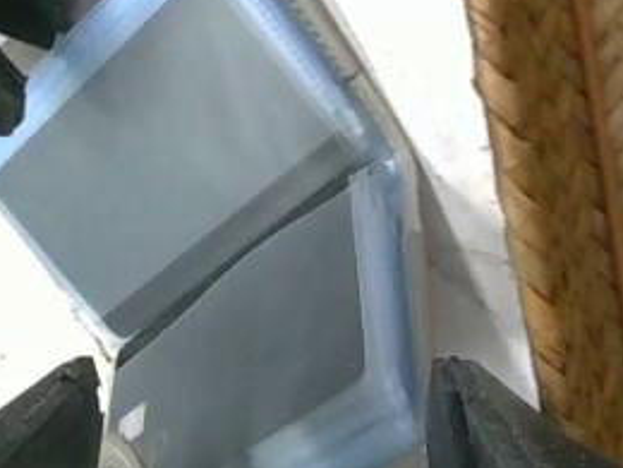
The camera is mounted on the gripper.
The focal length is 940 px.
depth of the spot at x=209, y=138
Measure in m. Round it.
It's about 0.22 m away.
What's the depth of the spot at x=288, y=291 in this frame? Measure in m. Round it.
The camera is 0.19 m from the spot at x=288, y=291.
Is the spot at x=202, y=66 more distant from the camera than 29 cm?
no
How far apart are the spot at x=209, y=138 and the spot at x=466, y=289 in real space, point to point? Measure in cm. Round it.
I get 7 cm.
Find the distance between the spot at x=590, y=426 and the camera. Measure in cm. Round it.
Estimated at 15 cm.
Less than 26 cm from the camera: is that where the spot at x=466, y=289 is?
yes
